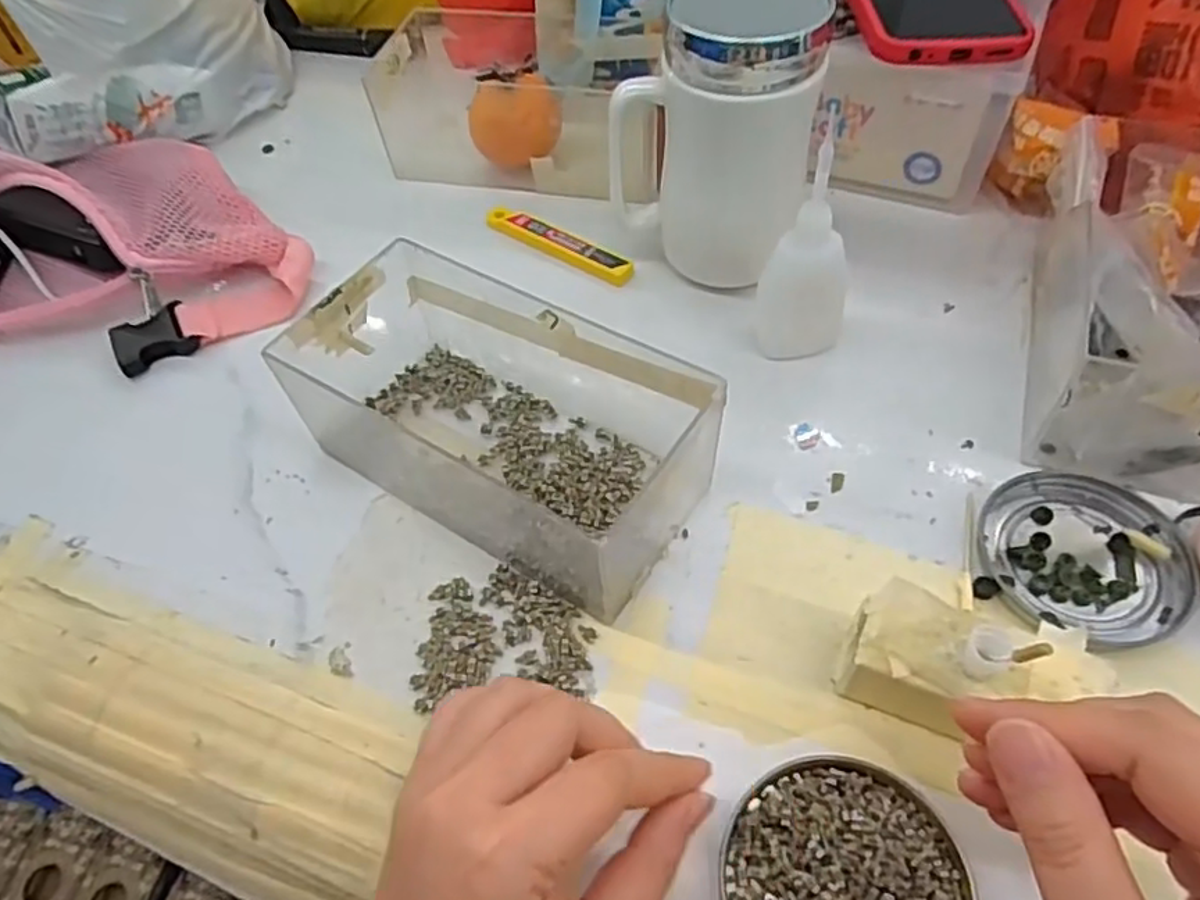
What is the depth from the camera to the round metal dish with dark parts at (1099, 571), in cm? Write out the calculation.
Opposite edges: (970, 564), (1197, 564)
Actual size across the view: about 9.4 cm
Apparent size = 1197 - 970 = 227 px
Focal length: about 790 px
Distance = focal length * actual size / apparent size = 790 * 9.4 / 227 = 32.7 cm
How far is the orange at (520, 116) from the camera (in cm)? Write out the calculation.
Opposite edges: (522, 75), (521, 170)
Actual size across the view: about 6.0 cm
Apparent size = sqrt((522 - 521)^2 + (170 - 75)^2) = 95 px
Distance = focal length * actual size / apparent size = 790 * 6.0 / 95 = 49.9 cm
